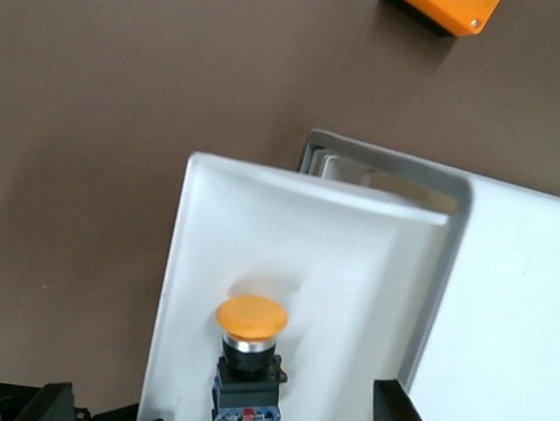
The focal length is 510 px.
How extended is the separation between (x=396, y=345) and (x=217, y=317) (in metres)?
0.098

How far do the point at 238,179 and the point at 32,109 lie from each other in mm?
274

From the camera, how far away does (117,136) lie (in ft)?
1.500

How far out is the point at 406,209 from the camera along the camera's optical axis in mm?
268

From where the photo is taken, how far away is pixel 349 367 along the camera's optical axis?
0.979ft

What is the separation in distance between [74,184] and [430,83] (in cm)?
35.5

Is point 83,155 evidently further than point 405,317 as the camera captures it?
Yes

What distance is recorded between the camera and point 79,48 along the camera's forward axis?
1.414 feet

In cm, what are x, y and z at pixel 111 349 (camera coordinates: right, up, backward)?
(-17.2, -14.1, -51.0)

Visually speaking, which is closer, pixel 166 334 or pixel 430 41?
pixel 166 334

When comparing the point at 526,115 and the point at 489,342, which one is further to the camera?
the point at 526,115

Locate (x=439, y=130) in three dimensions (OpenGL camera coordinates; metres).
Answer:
(0.161, 0.081, -0.520)

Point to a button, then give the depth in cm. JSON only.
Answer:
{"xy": [251, 371], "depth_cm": 28.0}

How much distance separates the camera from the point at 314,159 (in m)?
0.469

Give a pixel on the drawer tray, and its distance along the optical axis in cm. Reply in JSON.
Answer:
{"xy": [186, 282], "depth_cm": 27.5}

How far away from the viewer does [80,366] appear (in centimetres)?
50.8

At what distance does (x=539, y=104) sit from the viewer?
21.09 inches

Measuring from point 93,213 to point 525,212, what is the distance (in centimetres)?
36.6

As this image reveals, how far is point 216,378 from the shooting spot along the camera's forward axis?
290 millimetres
